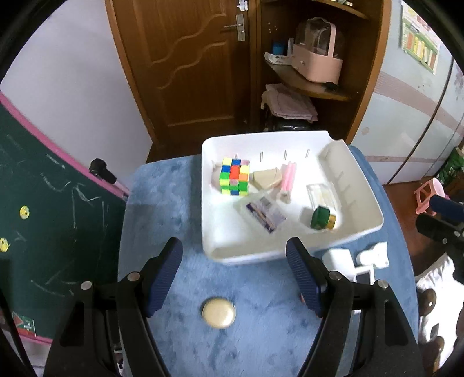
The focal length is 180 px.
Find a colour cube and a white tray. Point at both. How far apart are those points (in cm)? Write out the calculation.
Colour cube: at (234, 170), depth: about 32.6 cm
White tray: at (232, 240), depth: about 30.9 cm
Gap in the image plane: about 12.4 cm
Depth gap = 32.6 - 30.9 = 1.7 cm
Distance = sqrt(gap in the image plane^2 + depth gap^2) = sqrt(12.4^2 + 1.7^2) = 12.5 cm
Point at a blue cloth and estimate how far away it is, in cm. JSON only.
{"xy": [269, 338], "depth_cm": 21.8}
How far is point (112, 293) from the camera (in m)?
0.061
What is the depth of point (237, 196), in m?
0.357
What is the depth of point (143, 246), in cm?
31.4
